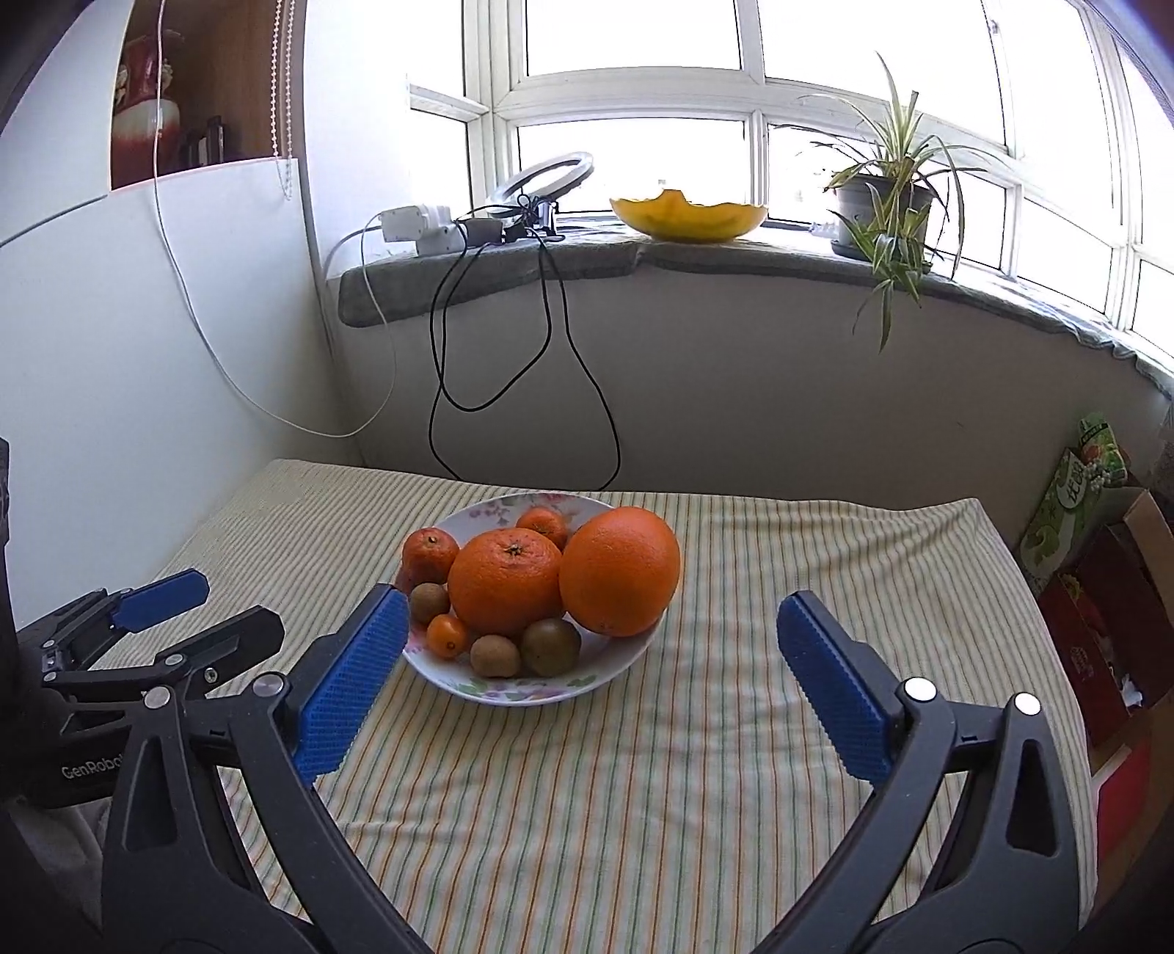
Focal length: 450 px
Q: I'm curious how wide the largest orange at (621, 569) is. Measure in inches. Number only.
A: 2.4
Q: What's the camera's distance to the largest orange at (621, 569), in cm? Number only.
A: 21.2
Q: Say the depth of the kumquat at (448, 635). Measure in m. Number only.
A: 0.224
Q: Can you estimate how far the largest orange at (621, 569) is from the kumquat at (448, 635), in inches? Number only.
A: 4.0
